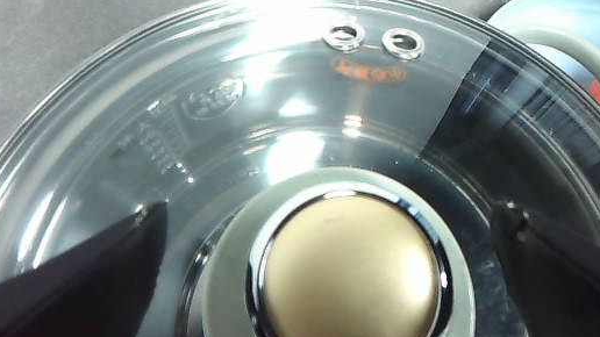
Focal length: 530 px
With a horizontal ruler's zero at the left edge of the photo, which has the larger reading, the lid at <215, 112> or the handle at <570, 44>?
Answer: the handle
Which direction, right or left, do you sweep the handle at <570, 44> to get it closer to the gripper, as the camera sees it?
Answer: left
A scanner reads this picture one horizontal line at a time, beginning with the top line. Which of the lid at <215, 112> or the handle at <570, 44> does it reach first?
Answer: the handle
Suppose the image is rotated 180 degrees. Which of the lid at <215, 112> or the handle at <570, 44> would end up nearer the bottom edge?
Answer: the handle
